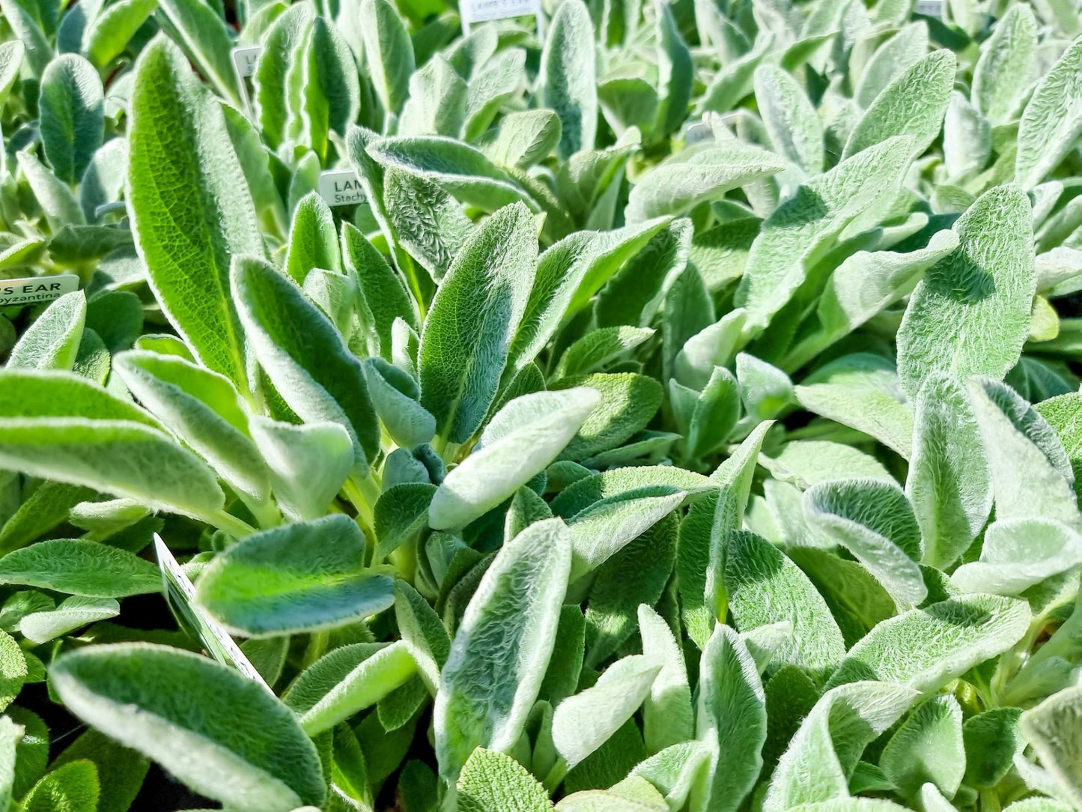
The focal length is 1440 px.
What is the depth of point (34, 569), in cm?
41.6
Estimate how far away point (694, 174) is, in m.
0.507
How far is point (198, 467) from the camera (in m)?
0.376
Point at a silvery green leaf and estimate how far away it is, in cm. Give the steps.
Position in the image: (189, 206)
Edges: (159, 40), (218, 371)
Size in the image = sqrt((218 - 159)^2 + (371 - 40)^2) = 336 px
Physical size: about 9.8 cm
Distance from the camera = focal length * physical size / size in the image = 1440 * 9.8 / 336 = 42.0 cm
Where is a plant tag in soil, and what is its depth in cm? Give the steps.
Position in the image: (199, 617)
Edges: (153, 534), (270, 693)
Size in the image = sqrt((270 - 153)^2 + (693 - 534)^2) = 197 px
Physical size: about 5.6 cm
Distance from the camera = focal length * physical size / size in the image = 1440 * 5.6 / 197 = 40.9 cm
